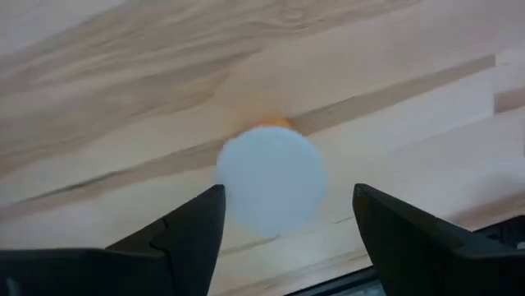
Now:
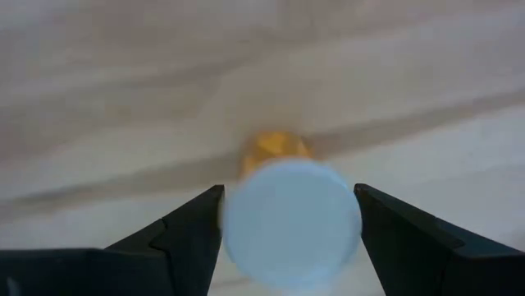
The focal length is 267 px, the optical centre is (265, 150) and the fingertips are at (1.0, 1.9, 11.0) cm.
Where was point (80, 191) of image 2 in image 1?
[114, 177]
